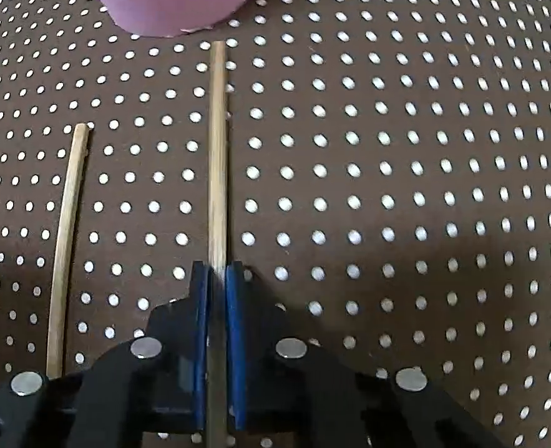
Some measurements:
<question>Please verify whether the lens is less than 24 cm from the spot at pixel [115, 90].</question>
<answer>Yes</answer>
<question>which is deeper the spot at pixel [88, 91] or the spot at pixel [268, 410]
Tell me briefly.</question>
<answer>the spot at pixel [88, 91]</answer>
<question>the depth at the spot at pixel [203, 240] (cm)? A rough figure will do. Tell me briefly.</question>
<answer>It's 12 cm away.</answer>
<question>Looking at this photo, what's the depth of the spot at pixel [485, 377] (cm)? A rough figure will do. Tell me briefly.</question>
<answer>Around 11 cm.</answer>
<question>How far off is the spot at pixel [379, 146] from whoever took this picture (cm)? A rough figure will do. Tell me briefly.</question>
<answer>Its depth is about 12 cm.</answer>
